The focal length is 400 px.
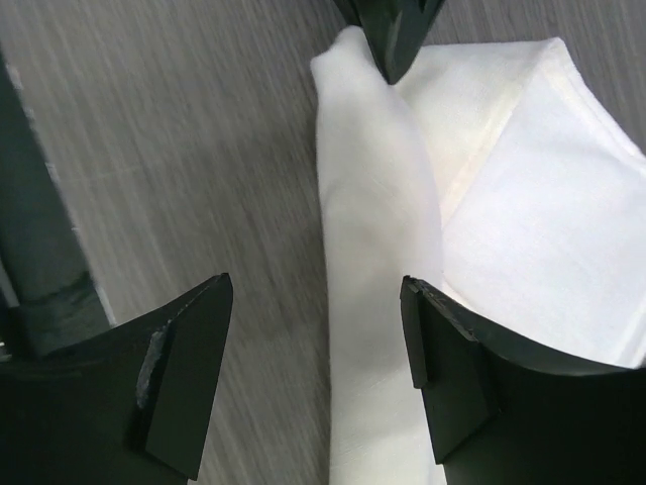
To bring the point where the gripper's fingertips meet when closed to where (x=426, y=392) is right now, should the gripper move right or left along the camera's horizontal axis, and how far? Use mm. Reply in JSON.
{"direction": "right", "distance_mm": 35}

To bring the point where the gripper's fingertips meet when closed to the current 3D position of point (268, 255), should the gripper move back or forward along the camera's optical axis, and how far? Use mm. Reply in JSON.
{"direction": "forward", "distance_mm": 41}

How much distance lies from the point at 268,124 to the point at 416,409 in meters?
0.156

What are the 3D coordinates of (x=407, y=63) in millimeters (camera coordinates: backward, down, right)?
(-176, -80, 37)

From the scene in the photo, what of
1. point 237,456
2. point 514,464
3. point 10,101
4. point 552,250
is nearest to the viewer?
point 514,464

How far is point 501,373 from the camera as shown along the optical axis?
7.1 centimetres

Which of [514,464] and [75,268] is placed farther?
[75,268]

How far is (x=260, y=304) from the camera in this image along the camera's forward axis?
0.191 m

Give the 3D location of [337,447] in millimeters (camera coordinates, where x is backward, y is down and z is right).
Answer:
(-198, 103, 7)

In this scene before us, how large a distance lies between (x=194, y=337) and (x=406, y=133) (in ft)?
0.407

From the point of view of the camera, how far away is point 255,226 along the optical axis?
0.620 ft

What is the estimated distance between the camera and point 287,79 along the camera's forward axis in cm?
19.0

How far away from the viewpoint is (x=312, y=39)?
192mm

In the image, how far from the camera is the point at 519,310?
22.4 centimetres

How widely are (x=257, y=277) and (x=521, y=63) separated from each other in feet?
0.589

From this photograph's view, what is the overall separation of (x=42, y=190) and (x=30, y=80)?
46mm

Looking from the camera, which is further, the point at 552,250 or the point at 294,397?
the point at 552,250

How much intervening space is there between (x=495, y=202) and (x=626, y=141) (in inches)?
3.96

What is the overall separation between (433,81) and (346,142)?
6.1cm

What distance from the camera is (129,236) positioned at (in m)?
0.176

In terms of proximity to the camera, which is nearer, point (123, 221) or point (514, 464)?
point (514, 464)

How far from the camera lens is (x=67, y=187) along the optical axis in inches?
6.66

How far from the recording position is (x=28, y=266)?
0.168 m

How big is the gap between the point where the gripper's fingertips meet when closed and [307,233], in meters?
0.051

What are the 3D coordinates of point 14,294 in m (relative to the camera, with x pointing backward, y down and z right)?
(-0.172, 0.023, -0.136)

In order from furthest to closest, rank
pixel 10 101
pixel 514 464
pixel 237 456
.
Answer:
pixel 237 456
pixel 10 101
pixel 514 464

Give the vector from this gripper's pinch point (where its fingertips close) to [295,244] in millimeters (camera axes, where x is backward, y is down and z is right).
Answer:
(-44, -17, -12)
